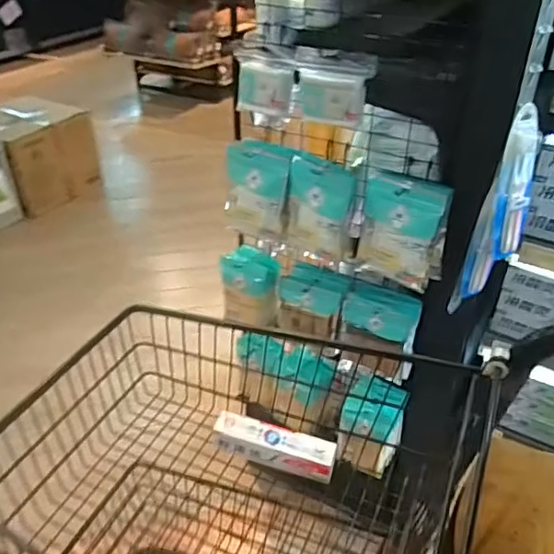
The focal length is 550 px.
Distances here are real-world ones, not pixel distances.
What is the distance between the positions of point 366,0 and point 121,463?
0.881 m

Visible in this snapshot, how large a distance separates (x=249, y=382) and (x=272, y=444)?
62.3 cm

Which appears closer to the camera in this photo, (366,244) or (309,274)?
(366,244)

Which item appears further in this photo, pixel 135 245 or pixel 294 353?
pixel 135 245

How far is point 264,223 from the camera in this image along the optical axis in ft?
3.385

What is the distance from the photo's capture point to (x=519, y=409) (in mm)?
1129

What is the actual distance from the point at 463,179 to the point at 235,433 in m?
0.522

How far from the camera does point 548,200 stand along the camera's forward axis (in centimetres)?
88.0

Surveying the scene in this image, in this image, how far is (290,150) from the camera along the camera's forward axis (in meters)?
0.999

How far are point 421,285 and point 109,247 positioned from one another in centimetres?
217.6

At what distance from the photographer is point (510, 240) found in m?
0.864

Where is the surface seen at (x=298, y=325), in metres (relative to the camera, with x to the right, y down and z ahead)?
(0.044, 0.098, 1.120)

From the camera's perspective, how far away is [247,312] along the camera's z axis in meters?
1.174

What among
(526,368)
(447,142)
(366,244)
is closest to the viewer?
(526,368)

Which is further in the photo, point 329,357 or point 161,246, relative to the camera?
point 161,246

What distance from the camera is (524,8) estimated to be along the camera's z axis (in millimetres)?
707

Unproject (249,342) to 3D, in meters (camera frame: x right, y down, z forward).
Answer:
(-0.067, 0.162, 1.363)

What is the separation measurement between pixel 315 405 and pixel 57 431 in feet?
2.529

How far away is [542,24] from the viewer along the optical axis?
706 mm

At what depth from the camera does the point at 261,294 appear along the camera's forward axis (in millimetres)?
1117

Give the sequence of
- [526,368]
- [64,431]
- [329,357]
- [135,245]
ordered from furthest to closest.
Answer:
1. [135,245]
2. [329,357]
3. [64,431]
4. [526,368]

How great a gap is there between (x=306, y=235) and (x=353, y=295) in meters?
0.143

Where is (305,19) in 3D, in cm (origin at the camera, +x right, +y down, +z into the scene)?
(4.9, -43.3, 93.1)
